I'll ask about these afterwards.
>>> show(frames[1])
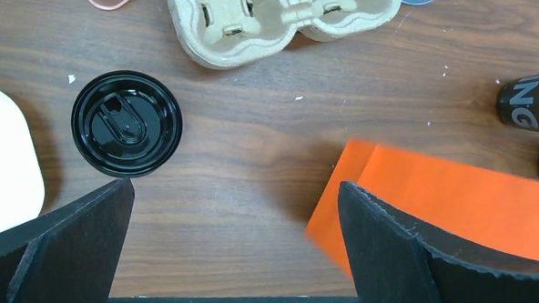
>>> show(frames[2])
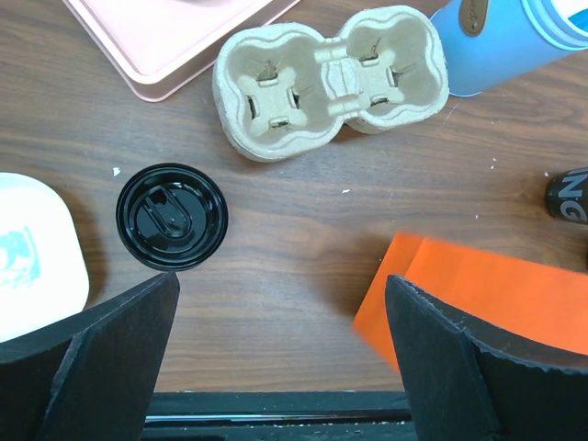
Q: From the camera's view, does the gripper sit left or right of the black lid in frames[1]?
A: right
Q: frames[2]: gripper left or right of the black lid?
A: right
